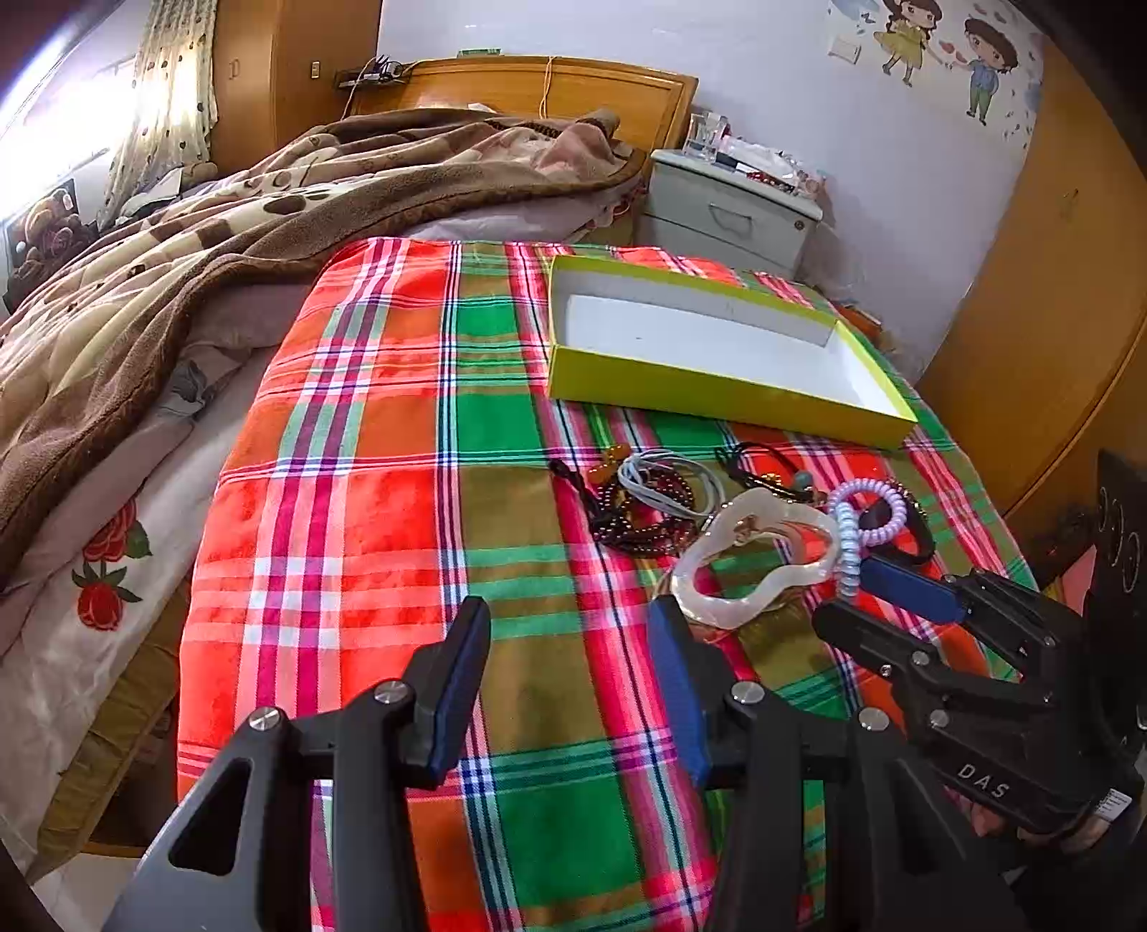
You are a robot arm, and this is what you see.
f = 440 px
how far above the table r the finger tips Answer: Around 34 millimetres
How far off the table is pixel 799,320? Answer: Around 23 millimetres
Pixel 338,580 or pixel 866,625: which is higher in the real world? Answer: Pixel 866,625
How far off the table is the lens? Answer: Around 156 millimetres
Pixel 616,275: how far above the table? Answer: Around 21 millimetres
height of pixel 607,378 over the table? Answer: Around 18 millimetres
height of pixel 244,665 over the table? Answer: Around 0 millimetres
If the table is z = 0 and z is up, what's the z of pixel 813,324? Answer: Around 23 millimetres
